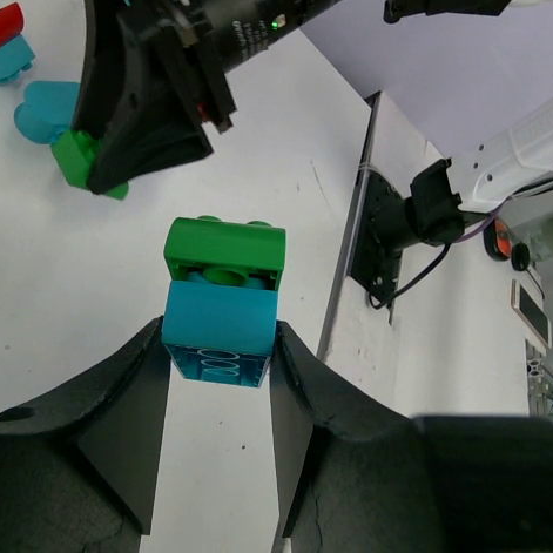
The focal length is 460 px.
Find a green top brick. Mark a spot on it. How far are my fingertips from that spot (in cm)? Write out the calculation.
Where the fingertips would meet: at (219, 328), depth: about 14.9 cm
Green top brick: at (233, 253), depth: about 12.5 cm
Forward = object depth - fingertip depth = 12.5 - 14.9 = -2.4 cm
Right of the fingertips: about 0.5 cm
Down from the fingertips: about -2.3 cm
Total distance = sqrt(forward^2 + right^2 + down^2) = sqrt((-2.4)^2 + 0.5^2 + (-2.3)^2) = 3.4 cm
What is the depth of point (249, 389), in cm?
43.7
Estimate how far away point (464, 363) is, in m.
0.72
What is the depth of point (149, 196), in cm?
42.8
